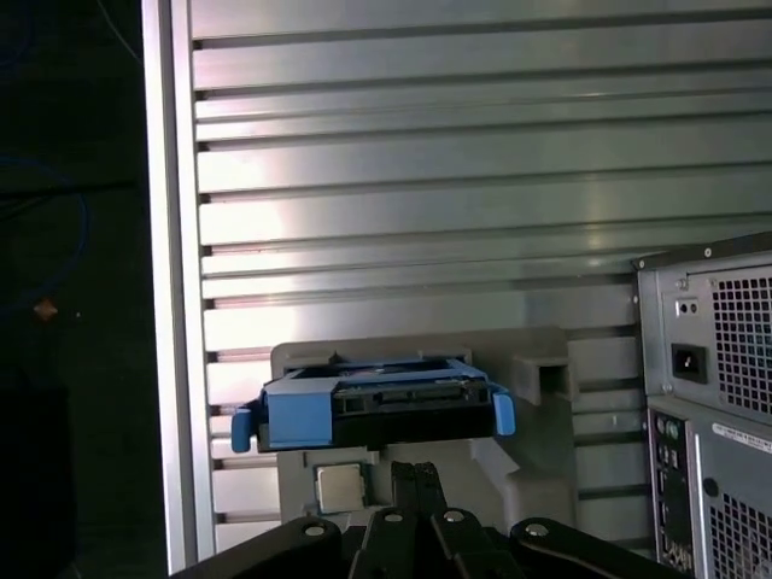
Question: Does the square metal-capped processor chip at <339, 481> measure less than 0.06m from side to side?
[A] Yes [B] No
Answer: A

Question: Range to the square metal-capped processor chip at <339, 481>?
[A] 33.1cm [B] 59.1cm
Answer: A

